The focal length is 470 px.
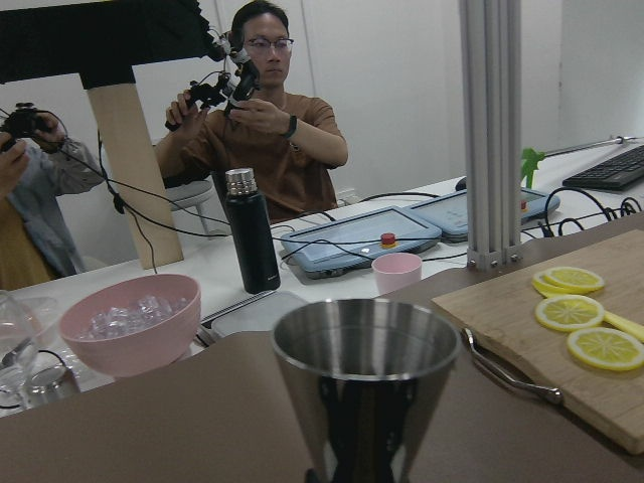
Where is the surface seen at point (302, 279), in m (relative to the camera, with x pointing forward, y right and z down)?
(0.889, -0.038, 0.067)

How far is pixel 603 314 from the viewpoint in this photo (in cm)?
42.8

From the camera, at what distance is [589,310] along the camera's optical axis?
44.0cm

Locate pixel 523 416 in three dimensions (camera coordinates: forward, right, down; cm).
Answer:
(36.3, 15.6, 13.4)

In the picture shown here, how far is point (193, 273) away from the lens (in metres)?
0.990

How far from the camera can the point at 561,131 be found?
7.455 feet

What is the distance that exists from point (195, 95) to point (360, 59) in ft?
5.035

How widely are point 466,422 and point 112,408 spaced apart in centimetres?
31.9

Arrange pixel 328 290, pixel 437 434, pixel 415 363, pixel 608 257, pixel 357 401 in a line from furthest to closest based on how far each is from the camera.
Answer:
pixel 328 290
pixel 608 257
pixel 437 434
pixel 415 363
pixel 357 401

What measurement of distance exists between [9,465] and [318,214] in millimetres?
929

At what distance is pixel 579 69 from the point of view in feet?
7.240

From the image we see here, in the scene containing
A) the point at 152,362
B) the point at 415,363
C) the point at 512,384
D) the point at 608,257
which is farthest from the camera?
the point at 152,362

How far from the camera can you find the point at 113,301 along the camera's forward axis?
28.33 inches

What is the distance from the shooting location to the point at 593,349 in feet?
1.271

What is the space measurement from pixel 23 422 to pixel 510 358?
45.3 cm

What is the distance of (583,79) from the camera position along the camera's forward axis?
7.316 feet

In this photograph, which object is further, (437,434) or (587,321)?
(587,321)

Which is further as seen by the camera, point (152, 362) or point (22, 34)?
point (22, 34)

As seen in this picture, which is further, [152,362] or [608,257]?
[152,362]

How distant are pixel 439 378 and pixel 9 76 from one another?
100.3 centimetres

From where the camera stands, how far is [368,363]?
192mm

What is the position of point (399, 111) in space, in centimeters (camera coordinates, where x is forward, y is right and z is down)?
(268.8, 44.5, -76.4)

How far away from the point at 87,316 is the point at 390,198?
828 millimetres
